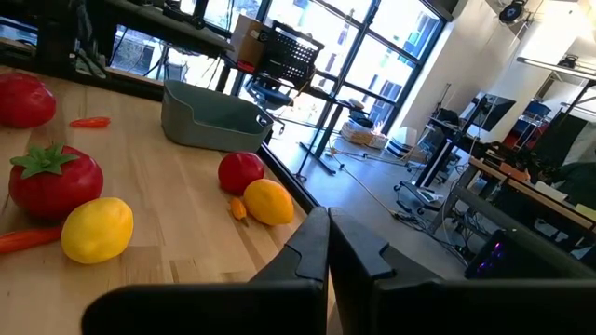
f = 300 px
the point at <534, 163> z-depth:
2.58 m.
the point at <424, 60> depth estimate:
5.17 m.
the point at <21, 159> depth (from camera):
0.25 m.
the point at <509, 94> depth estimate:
5.01 m.
